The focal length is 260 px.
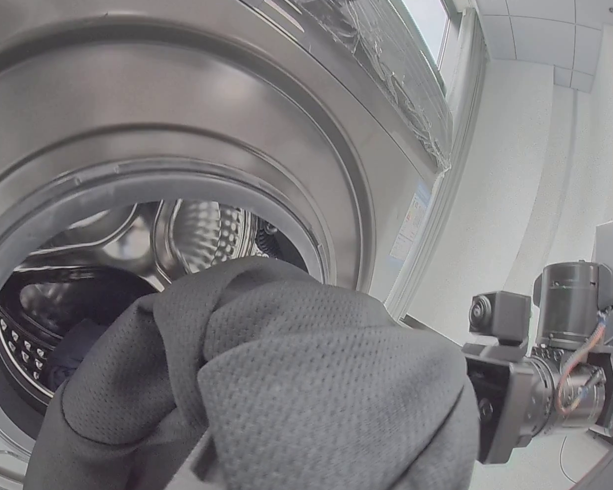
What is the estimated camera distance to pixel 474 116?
190.8cm

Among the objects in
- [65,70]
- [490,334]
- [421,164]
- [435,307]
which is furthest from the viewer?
[435,307]

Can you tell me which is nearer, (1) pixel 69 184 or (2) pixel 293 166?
(1) pixel 69 184

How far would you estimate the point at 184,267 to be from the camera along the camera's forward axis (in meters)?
0.447

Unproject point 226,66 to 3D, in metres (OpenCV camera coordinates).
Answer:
(-0.039, -0.096, 0.117)

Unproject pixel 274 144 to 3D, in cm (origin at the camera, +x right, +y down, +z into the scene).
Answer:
(-1.9, -6.5, 15.8)

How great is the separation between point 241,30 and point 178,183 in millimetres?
90

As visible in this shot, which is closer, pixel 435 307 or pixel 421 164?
pixel 421 164

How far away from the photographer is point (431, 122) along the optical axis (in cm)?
25.9

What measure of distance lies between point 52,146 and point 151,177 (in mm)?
51

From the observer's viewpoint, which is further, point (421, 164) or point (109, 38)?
point (421, 164)

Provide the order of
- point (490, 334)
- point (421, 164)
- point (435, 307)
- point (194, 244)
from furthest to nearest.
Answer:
point (435, 307), point (194, 244), point (421, 164), point (490, 334)

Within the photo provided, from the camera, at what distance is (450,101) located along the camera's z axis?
1657 millimetres

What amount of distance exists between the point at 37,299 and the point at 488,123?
285.1 cm

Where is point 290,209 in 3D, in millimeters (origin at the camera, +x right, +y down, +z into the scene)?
(-11, -26, 187)

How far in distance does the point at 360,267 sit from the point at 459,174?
2198mm

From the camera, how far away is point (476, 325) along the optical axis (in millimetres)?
146

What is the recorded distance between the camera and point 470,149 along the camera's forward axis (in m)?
1.999

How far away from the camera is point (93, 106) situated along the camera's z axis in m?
0.084

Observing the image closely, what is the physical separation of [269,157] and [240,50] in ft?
0.220

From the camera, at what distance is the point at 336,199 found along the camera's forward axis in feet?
0.700

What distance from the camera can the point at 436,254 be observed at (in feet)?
6.984

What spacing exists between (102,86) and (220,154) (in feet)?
0.239
